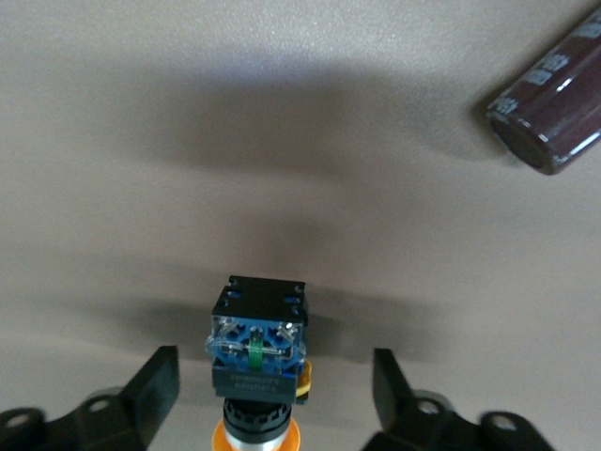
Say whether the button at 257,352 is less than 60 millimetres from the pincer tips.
Yes

